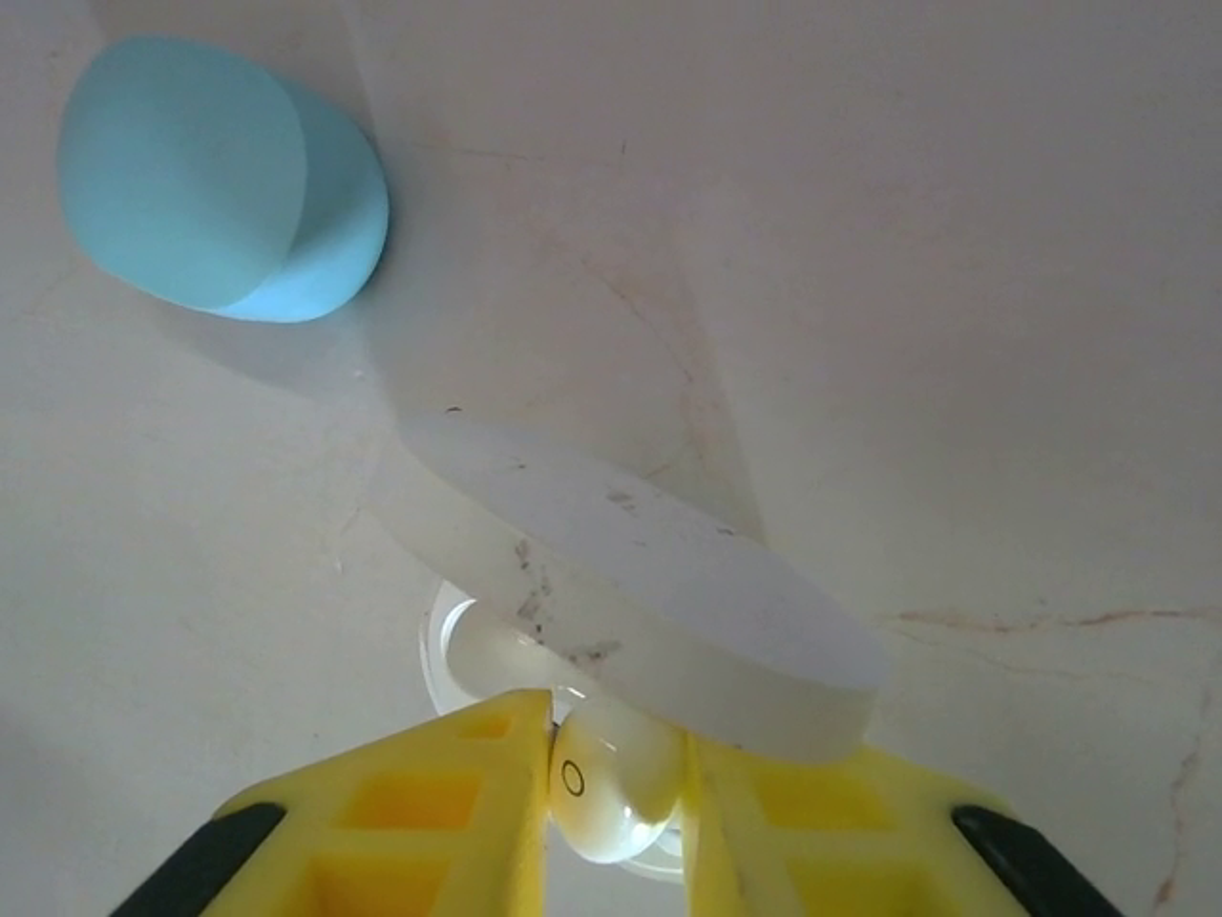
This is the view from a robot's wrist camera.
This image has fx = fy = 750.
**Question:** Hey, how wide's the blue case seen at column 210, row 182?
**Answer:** approximately 4.0cm

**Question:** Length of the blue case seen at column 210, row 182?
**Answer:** approximately 6.0cm

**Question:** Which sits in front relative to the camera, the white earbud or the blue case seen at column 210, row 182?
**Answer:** the white earbud

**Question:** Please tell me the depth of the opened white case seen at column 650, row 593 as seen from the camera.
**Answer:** approximately 6.3cm

